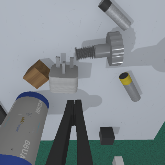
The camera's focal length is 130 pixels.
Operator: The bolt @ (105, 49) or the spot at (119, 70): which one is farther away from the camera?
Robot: That would be the spot at (119, 70).
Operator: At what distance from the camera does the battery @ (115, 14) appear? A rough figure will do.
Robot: Maybe 7 in.
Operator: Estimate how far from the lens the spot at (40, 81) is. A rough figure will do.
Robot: 8 in.
